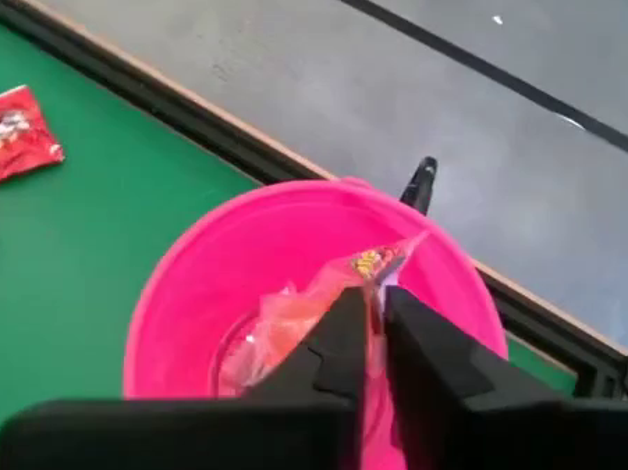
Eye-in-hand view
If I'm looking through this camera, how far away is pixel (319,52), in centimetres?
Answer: 152.1 centimetres.
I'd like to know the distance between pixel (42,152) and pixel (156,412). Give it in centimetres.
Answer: 33.0 centimetres.
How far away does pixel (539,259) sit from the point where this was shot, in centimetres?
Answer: 130.0 centimetres.
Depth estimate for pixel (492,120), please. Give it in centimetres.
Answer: 149.6 centimetres.
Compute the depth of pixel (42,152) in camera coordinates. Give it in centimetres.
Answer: 31.0 centimetres.
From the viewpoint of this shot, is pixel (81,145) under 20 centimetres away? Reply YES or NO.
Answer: NO.
